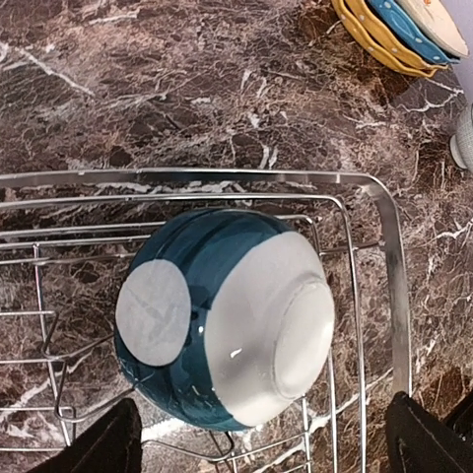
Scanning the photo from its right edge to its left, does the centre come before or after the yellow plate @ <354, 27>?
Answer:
After
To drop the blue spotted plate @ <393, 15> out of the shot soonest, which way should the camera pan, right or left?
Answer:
Left
